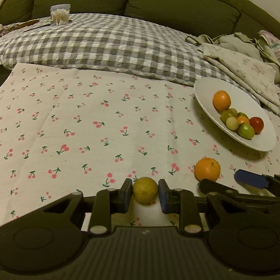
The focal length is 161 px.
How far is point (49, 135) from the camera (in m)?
0.201
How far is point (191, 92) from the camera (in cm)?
33.4
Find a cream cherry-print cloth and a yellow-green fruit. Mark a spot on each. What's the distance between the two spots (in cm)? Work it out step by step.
Cream cherry-print cloth: pixel (83, 129), depth ≈ 22.0 cm
Yellow-green fruit: pixel (145, 190), depth ≈ 14.6 cm
Difference across the image ≈ 11.1 cm
Depth difference = 22.0 - 14.6 = 7.4 cm
Straight-line distance = sqrt(difference across the image^2 + depth difference^2) = sqrt(11.1^2 + 7.4^2) = 13.3 cm
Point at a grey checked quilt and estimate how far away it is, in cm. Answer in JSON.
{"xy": [104, 47], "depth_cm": 30.4}
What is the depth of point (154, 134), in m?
0.239
